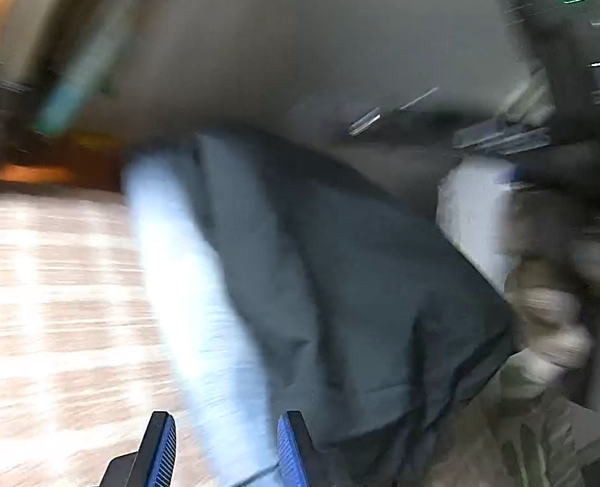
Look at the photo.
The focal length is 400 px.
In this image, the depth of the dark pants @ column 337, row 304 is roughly 20.6 cm.
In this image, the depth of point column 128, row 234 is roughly 23.5 cm.
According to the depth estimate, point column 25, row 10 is 15.0 cm from the camera.
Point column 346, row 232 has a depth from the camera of 24.7 cm.
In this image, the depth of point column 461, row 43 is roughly 38.0 cm.
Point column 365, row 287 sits 22.1 cm from the camera.
